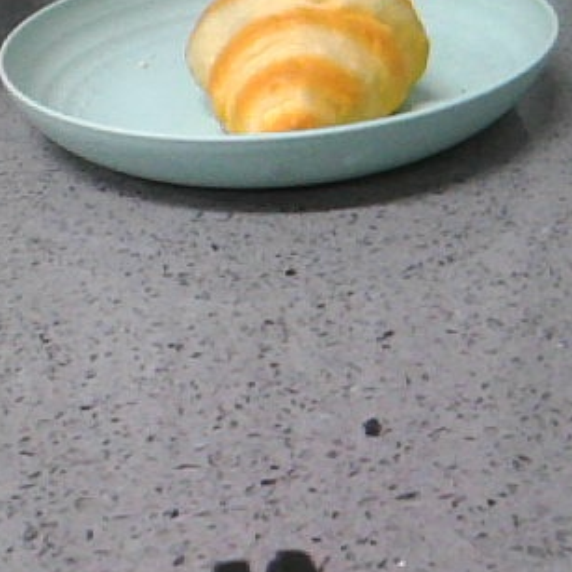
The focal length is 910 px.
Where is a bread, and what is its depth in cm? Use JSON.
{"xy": [308, 40], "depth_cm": 28.9}
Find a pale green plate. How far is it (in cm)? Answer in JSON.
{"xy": [114, 101], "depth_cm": 35.4}
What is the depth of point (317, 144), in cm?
26.0
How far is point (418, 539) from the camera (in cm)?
17.4
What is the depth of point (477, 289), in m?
0.24
